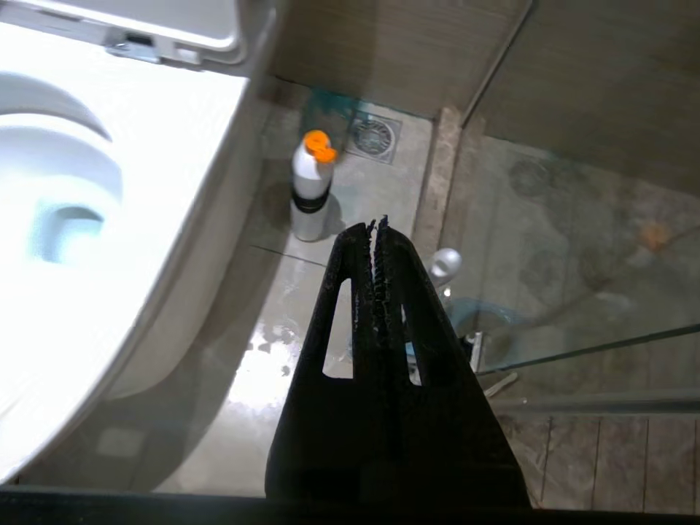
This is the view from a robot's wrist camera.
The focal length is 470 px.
<question>The point at column 93, row 113 to the point at column 232, row 109, how far, in m? Format: JSON</question>
<answer>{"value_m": 0.131}</answer>
<question>Pick the farther one: the point at column 93, row 113 or the point at column 456, row 81. Format: JSON</question>
<answer>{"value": "point at column 456, row 81"}</answer>
<question>What depth does the camera see the point at column 138, row 214 at, in m? Format: JSON</question>
<answer>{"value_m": 0.407}</answer>
